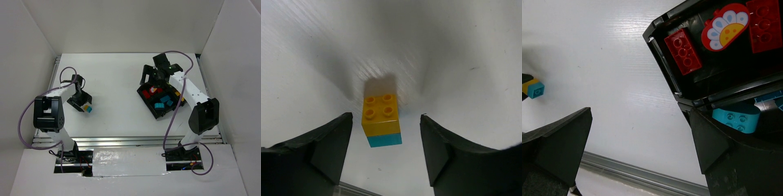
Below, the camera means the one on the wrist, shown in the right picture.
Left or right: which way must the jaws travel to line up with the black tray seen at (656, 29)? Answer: Right.
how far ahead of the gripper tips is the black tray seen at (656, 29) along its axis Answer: 113 mm.
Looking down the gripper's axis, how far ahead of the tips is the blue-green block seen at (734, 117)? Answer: 46 mm.
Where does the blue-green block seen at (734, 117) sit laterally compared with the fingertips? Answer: Right by 132 mm.
